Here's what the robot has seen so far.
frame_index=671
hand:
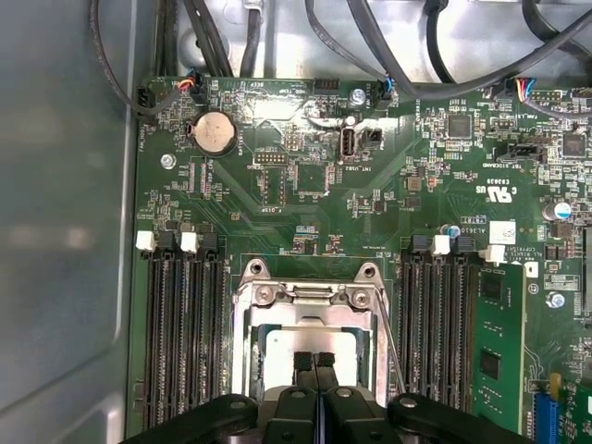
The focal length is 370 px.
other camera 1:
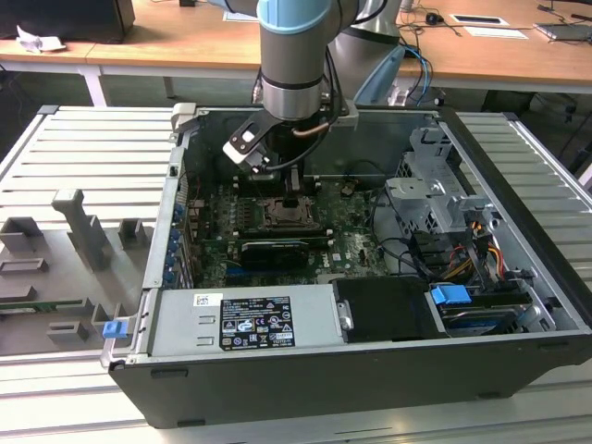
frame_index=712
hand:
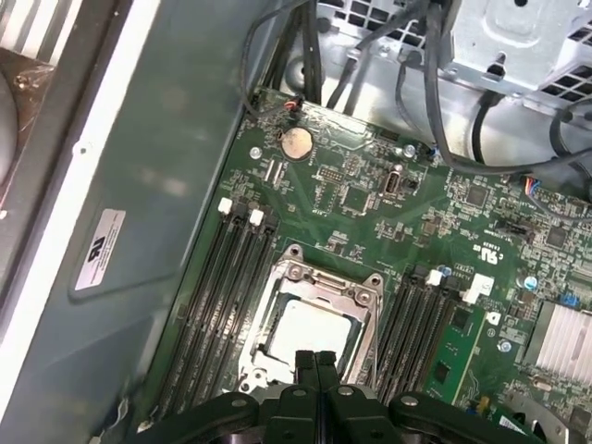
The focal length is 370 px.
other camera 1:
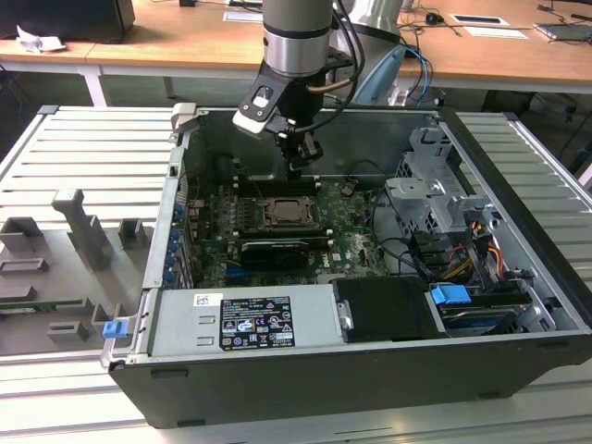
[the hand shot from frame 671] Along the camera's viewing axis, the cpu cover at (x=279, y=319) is 17 centimetres out.
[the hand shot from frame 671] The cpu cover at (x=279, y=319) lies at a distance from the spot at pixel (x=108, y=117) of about 12 centimetres.
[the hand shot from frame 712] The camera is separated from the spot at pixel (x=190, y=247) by 24 centimetres.
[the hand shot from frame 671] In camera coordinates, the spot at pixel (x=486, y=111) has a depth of 18 centimetres.
